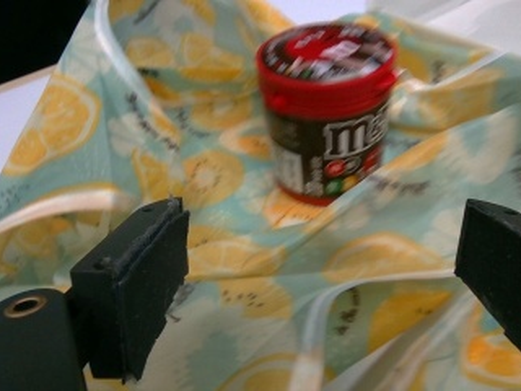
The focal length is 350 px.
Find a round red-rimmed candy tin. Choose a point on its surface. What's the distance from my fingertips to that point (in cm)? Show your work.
Where the fingertips would meet: at (321, 219), depth: about 11.4 cm
Round red-rimmed candy tin: at (326, 62), depth: about 15.0 cm
Forward = object depth - fingertip depth = 15.0 - 11.4 = 3.6 cm
Right of the fingertips: about 0.5 cm
Down from the fingertips: about -6.4 cm
Straight-line distance = sqrt(forward^2 + right^2 + down^2) = sqrt(3.6^2 + 0.5^2 + (-6.4)^2) = 7.4 cm
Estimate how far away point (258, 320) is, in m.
0.109
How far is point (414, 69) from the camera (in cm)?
23.0
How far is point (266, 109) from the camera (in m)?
0.164
